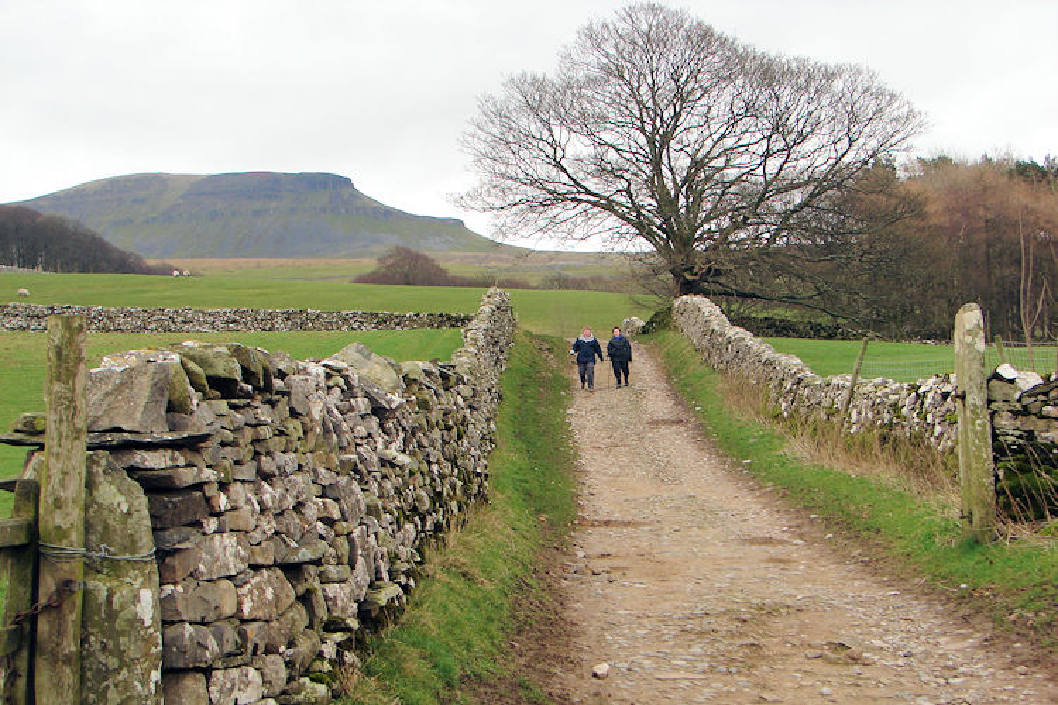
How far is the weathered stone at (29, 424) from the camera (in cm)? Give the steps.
Opposite edges: (12, 423), (46, 423)
Real size ≈ 16.2 cm
Size in the image = 46 - 12 = 34 px
Focal length ≈ 830 px
Depth = focal length · real size / size in the image = 830 · 16.2 / 34 = 395.5 cm
